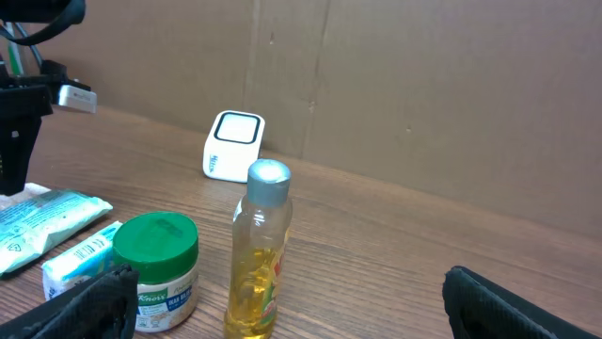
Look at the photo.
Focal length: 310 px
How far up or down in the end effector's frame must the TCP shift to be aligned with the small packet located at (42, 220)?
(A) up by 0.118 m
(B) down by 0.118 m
(B) down by 0.118 m
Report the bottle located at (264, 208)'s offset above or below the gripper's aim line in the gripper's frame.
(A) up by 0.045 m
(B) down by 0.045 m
(B) down by 0.045 m
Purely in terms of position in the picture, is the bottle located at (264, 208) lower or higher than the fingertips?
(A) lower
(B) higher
(B) higher
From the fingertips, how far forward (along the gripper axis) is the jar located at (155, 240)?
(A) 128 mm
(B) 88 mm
(A) 128 mm
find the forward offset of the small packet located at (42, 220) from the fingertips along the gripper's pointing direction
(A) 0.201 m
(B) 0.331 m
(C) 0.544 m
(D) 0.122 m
(A) 0.201 m
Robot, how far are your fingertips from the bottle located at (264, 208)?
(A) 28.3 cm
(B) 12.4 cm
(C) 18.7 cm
(B) 12.4 cm
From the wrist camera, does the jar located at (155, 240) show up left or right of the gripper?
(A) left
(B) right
(A) left
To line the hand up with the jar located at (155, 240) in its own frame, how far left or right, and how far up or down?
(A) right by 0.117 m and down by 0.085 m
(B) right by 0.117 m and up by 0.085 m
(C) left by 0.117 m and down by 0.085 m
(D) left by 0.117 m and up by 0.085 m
(C) left by 0.117 m and down by 0.085 m
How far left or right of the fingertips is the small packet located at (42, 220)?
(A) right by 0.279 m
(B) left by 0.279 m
(B) left by 0.279 m
